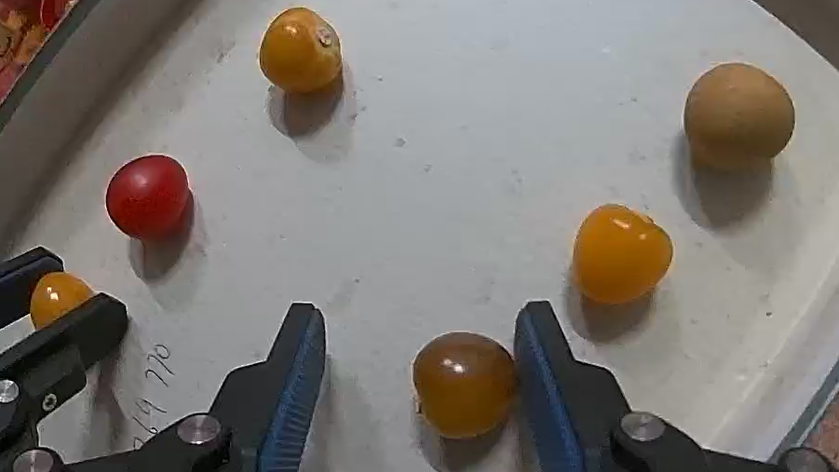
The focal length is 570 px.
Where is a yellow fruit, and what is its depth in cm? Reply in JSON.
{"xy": [620, 252], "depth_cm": 11.1}
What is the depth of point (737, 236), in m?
0.124
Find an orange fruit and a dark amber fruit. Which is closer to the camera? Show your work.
Orange fruit: pixel (300, 50), depth ≈ 13.9 cm
Dark amber fruit: pixel (464, 383), depth ≈ 10.8 cm
Depths: 10.8 < 13.9
Closer: dark amber fruit
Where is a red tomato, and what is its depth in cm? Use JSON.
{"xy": [148, 194], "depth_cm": 13.7}
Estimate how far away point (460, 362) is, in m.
0.110
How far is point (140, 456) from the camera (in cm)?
6.8
